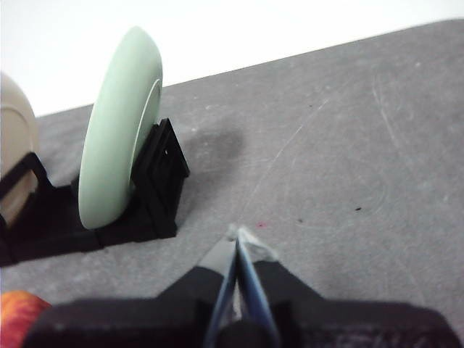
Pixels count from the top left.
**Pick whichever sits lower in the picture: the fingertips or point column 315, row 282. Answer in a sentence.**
Point column 315, row 282 is lower in the picture.

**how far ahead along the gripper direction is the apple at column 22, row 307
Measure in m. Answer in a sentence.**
The forward offset of the apple at column 22, row 307 from the gripper's fingertips along the gripper's pointing direction is 0.046 m.

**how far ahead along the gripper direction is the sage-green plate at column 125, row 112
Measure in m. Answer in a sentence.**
The forward offset of the sage-green plate at column 125, row 112 from the gripper's fingertips along the gripper's pointing direction is 0.134 m.

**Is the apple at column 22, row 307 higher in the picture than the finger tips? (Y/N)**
N.

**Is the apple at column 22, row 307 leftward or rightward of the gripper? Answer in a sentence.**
To reach the apple at column 22, row 307, the hand has to go left.

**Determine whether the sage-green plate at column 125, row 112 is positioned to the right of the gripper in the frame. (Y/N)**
N

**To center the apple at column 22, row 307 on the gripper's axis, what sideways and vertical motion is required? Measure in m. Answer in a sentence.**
In the tool frame, pointing the fingers straight at the apple at column 22, row 307 calls for a shift of 0.135 m to the left and 0.081 m down.

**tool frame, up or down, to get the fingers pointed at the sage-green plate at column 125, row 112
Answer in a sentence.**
To aim directly at the sage-green plate at column 125, row 112, the end effector must shift, in its own frame, up.

